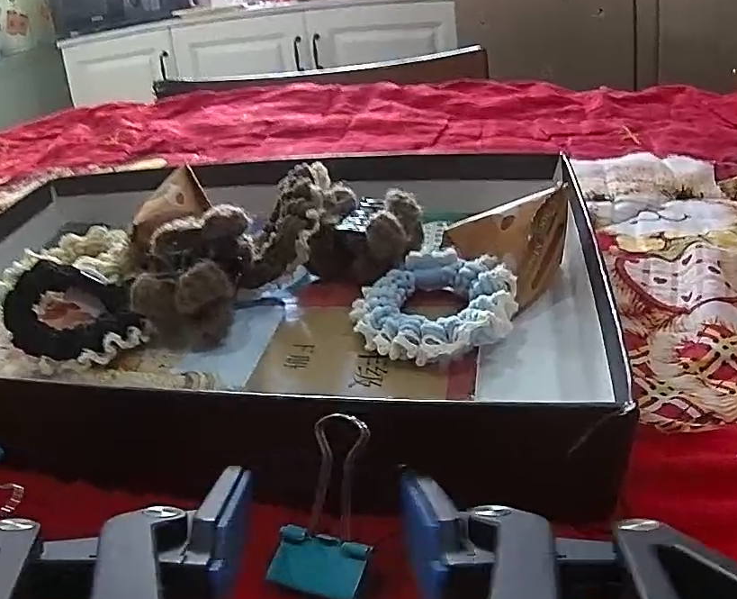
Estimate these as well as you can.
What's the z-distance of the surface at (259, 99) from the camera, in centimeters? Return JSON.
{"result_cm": 65.6}
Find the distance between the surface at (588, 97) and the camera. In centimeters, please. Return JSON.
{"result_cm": 58.8}
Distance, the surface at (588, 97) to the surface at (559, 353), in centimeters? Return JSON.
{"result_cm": 42.7}
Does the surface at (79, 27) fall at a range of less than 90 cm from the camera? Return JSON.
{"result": false}
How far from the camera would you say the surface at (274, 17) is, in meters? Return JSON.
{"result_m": 1.815}
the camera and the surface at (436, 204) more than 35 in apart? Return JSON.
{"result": false}
